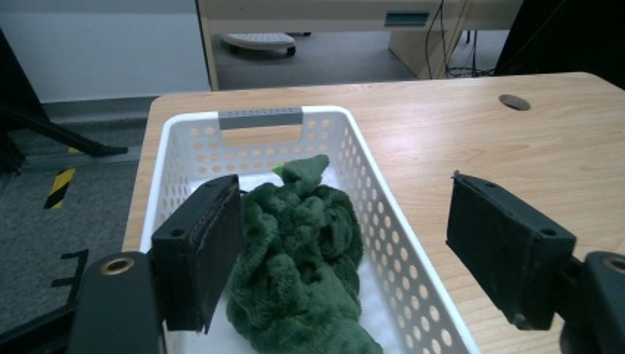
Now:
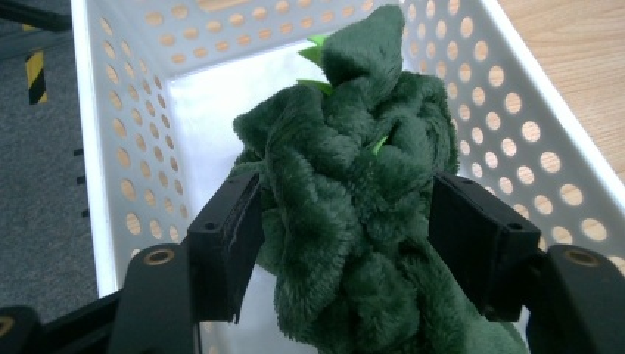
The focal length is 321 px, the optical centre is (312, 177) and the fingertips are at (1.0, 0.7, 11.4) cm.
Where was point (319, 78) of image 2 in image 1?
[280, 184]
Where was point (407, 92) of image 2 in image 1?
[323, 194]
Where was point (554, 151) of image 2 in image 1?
[404, 247]
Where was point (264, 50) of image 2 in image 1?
[255, 174]
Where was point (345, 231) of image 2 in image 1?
[270, 232]
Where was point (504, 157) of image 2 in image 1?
[388, 256]
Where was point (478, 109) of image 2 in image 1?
[376, 228]
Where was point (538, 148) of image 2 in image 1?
[399, 246]
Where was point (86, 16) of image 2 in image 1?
[167, 135]
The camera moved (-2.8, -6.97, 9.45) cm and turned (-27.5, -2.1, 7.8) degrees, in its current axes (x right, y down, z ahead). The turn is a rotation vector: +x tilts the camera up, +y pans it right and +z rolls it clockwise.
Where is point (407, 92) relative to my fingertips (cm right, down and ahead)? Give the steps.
Same point in image 1: (323, 194)
Lens distortion: small
With the camera's turn undone = (323, 194) rotated by (27.5, 2.1, -7.8) degrees = (328, 28)
Shift in x = 328 - 407 = -79 px
Pixels from centre = 328 - 312 = 16 px
Depth = (focal length * move right - pixels from centre * move ahead) / shift = (321 * (-2.8) - 16 * 9.45) / (-79) = (-898.8 - 151.2) / (-79) = -1050 / (-79) = 13.3 cm
Right of the camera = (x - centre x) * depth / focal length = (407 - 312) * 13.3 / 321 = 3.9 cm
Down from the camera = (y - centre y) * depth / focal length = (92 - 177) * 13.3 / 321 = -3.5 cm
From the fingertips = (right, down, depth) - fingertips = (3.9, -3.5, 13.3) - (1.0, 0.7, 11.4) = (2.9, -4.2, 1.9) cm
Between the fingers? no
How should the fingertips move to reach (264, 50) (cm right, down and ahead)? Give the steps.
Same point in image 1: (255, 174)
Lens distortion: small
With the camera's turn undone = (255, 174) rotated by (27.5, 2.1, -7.8) degrees = (250, 16)
Shift in y = 16 - 50 = -34 px
Pixels from centre = 16 - 177 = -161 px
Depth = (focal length * move down - pixels from centre * move ahead) / shift = (321 * (-6.97) - (-161) * 9.45) / (-34) = (-2237.37 - (-1521.45)) / (-34) = -715.92 / (-34) = 21.1 cm
Right of the camera = (x - centre x) * depth / focal length = (264 - 312) * 21.1 / 321 = -3.2 cm
Down from the camera = (y - centre y) * depth / focal length = (50 - 177) * 21.1 / 321 = -8.3 cm
From the fingertips = (right, down, depth) - fingertips = (-3.2, -8.3, 21.1) - (1.0, 0.7, 11.4) = (-4.2, -9.0, 9.7) cm
Between the fingers? no
